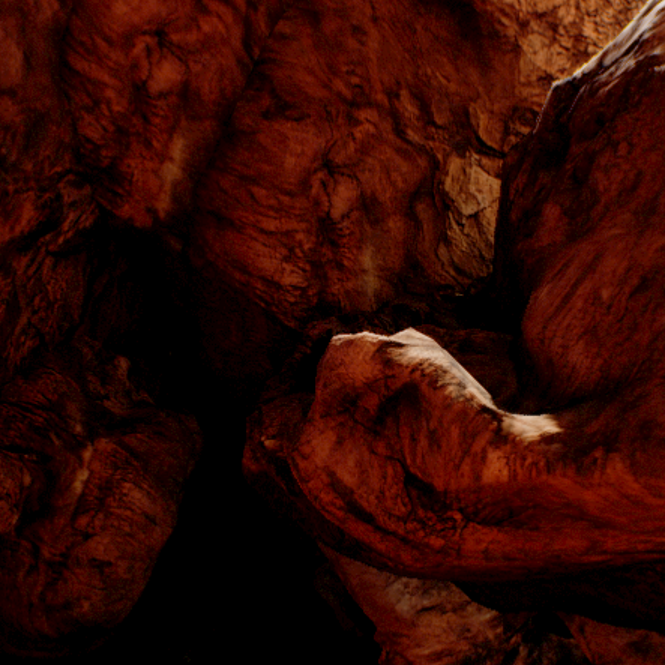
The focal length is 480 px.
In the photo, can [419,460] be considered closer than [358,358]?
Yes

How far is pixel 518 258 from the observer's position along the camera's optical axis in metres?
8.09

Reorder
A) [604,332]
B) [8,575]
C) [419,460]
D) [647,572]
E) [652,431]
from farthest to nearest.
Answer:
1. [8,575]
2. [647,572]
3. [419,460]
4. [604,332]
5. [652,431]

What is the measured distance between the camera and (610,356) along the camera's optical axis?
4526mm

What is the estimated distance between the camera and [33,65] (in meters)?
11.6

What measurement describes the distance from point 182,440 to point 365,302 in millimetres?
7056

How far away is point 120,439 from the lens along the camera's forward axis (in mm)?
13784

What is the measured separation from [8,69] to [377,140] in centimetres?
790

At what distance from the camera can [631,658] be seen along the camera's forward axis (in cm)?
887

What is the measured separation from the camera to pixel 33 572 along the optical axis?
11676 millimetres

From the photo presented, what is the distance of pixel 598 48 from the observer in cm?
1408

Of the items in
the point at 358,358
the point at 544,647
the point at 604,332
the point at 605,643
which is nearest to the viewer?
the point at 604,332

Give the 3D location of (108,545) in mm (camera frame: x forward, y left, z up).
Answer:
(12524, 5737, -5578)

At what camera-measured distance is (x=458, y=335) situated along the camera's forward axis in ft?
33.6

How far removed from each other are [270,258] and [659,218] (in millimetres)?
10181

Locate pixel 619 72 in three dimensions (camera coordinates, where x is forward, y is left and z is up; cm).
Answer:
(654, -387, 344)

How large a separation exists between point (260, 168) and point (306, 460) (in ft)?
29.7

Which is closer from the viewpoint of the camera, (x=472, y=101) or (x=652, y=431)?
(x=652, y=431)

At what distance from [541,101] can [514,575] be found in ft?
43.1

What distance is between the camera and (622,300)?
465cm

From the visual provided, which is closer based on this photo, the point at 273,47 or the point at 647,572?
the point at 647,572

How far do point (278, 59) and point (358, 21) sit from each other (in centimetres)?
222

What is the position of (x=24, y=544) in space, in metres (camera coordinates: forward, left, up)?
(11.80, 7.30, -5.14)
